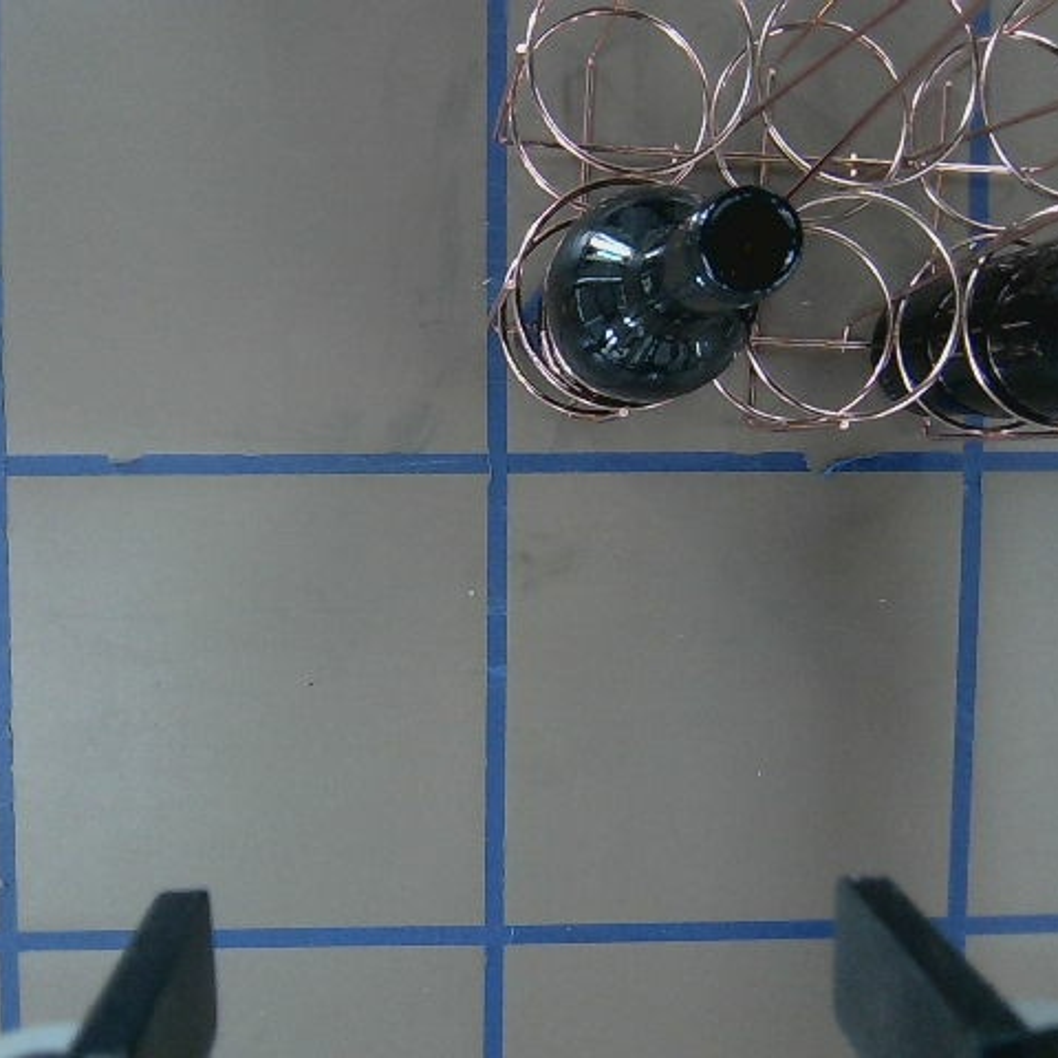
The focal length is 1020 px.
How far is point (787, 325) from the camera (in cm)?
50.3
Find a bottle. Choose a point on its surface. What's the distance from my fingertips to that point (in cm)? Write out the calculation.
Where the fingertips would meet: pixel (518, 905), depth ~ 16.0 cm
Bottle: pixel (660, 276), depth ~ 29.1 cm
Forward = object depth - fingertip depth = 29.1 - 16.0 = 13.1 cm
Right of the fingertips ~ 4.9 cm
Down from the fingertips ~ -13.0 cm
Straight-line distance = sqrt(forward**2 + right**2 + down**2) = sqrt(13.1**2 + 4.9**2 + (-13.0)**2) = 19.1 cm
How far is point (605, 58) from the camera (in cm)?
49.1
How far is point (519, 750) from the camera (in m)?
0.513
